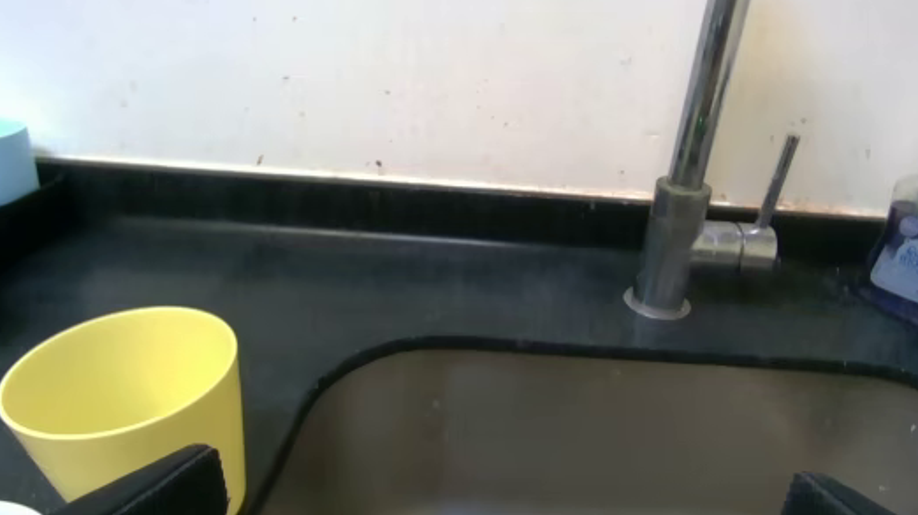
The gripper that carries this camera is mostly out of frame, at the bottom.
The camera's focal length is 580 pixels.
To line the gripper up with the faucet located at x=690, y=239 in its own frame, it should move 12.2 cm right and 7.9 cm down.
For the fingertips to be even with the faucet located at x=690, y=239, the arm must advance 29.1 cm.
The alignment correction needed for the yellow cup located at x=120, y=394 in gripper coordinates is 16.6 cm left and 7.9 cm down.
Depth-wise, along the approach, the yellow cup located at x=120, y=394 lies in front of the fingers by 12.1 cm.
